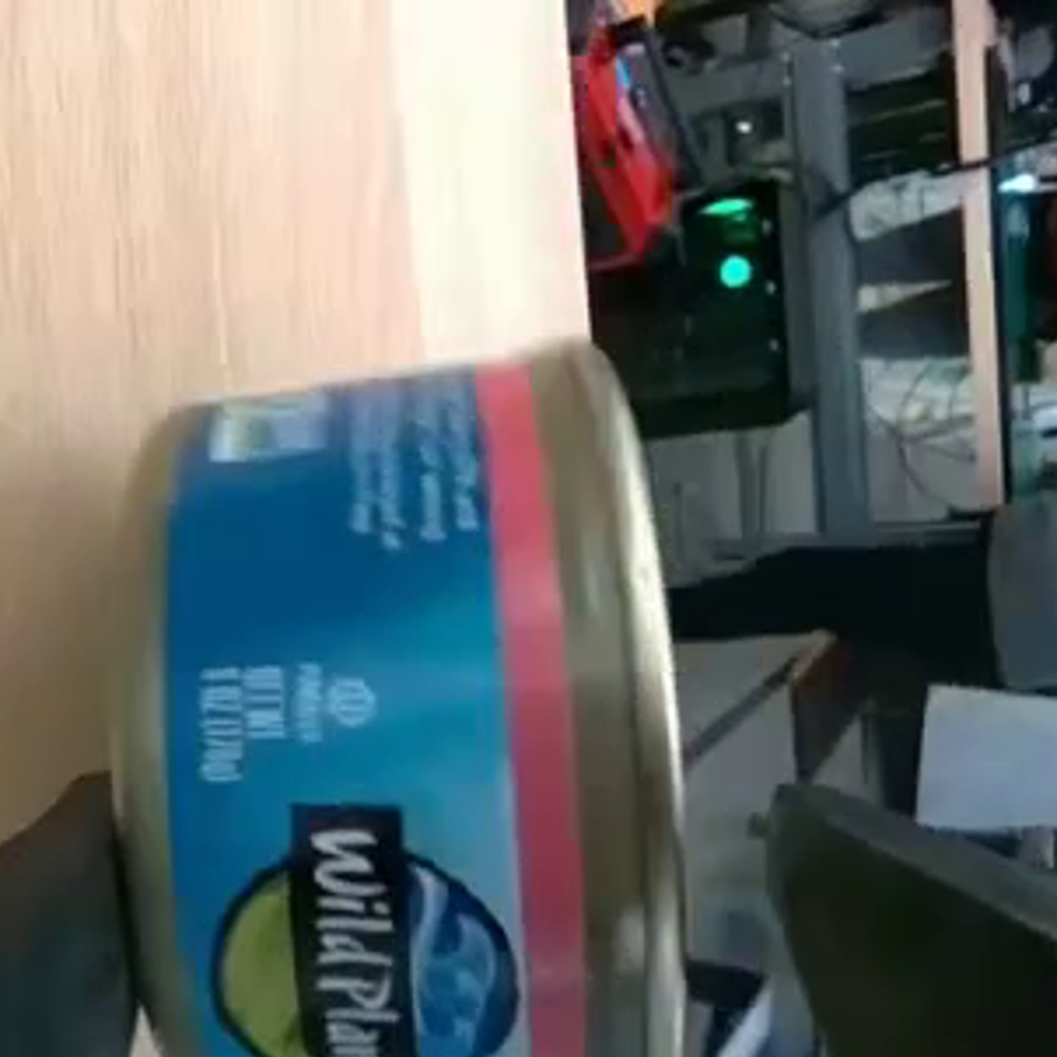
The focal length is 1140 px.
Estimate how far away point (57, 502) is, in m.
0.140
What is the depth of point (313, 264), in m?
0.184
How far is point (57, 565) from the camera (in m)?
0.139
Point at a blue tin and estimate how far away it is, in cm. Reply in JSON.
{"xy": [400, 733], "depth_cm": 9.0}
